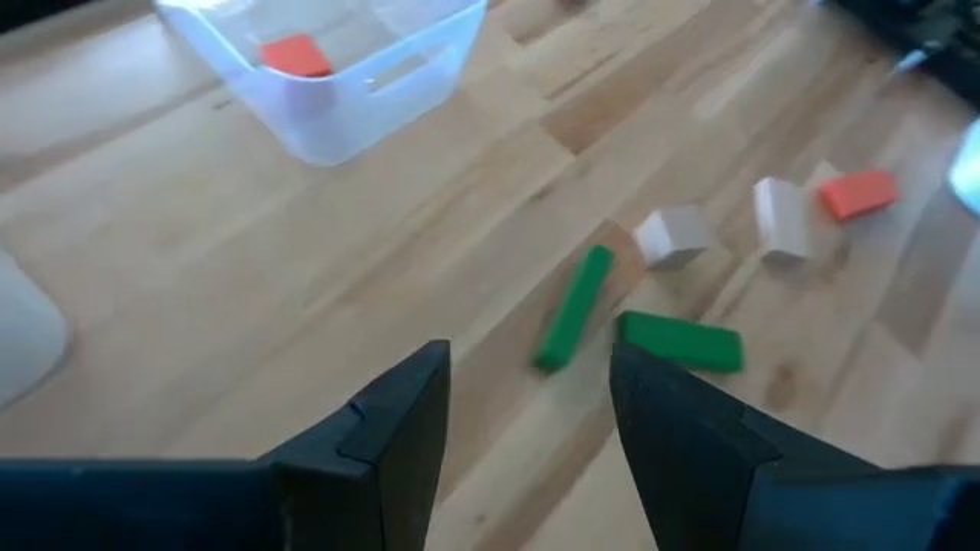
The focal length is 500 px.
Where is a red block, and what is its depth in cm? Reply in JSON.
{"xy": [858, 193], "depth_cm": 37.7}
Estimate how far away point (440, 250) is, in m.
0.294
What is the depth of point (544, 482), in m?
0.255
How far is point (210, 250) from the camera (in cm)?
26.4
